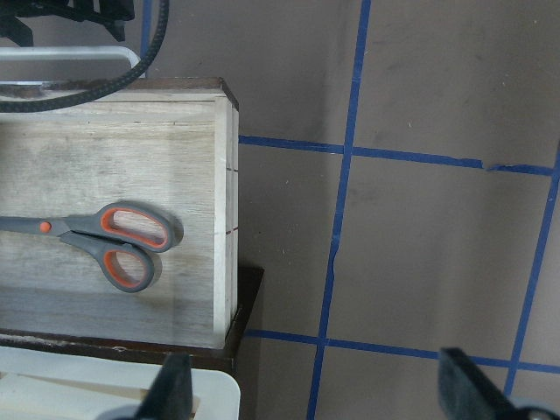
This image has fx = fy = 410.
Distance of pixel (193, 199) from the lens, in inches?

It's roughly 14.6 in from the lens.

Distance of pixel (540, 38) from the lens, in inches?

It's roughly 17.2 in from the lens.

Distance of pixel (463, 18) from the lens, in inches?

It's roughly 17.2 in from the lens.

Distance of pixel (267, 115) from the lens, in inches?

It's roughly 18.5 in from the lens.

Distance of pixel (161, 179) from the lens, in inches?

It's roughly 14.7 in from the lens.

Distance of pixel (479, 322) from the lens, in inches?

It's roughly 19.5 in from the lens.

